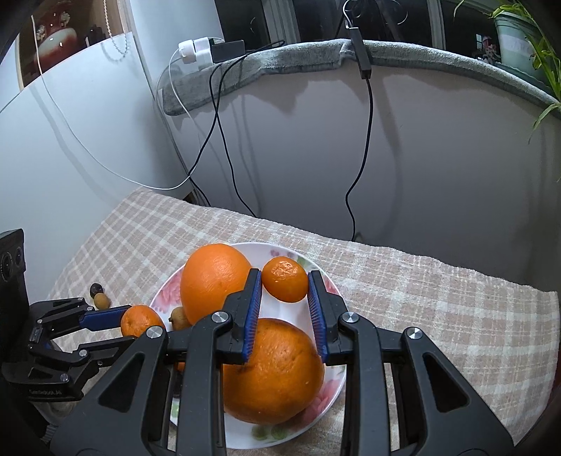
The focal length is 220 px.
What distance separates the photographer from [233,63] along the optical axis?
26.9 centimetres

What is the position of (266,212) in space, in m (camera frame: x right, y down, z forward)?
(-0.038, -0.023, 0.526)

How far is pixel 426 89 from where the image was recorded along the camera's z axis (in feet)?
0.604

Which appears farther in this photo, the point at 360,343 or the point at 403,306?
the point at 403,306

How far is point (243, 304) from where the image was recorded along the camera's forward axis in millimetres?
88

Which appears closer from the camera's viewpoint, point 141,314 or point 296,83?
point 141,314

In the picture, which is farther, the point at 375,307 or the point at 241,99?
the point at 241,99

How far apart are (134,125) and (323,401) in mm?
601

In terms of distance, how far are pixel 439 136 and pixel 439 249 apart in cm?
22.2

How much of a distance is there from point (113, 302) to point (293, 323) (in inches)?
9.91

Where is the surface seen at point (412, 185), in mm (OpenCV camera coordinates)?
(203, -57, 291)

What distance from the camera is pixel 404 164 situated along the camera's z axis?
0.276 m

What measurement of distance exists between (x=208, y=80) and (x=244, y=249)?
32.6 centimetres

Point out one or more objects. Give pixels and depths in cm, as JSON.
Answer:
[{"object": "plate", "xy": [326, 393], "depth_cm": 10.3}, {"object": "smaller tangerine", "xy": [285, 280], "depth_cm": 11.2}]

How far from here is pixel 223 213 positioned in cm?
30.7

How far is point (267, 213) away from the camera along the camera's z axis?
531mm

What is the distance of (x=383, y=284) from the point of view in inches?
7.14

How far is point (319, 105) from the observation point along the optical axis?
28.1cm
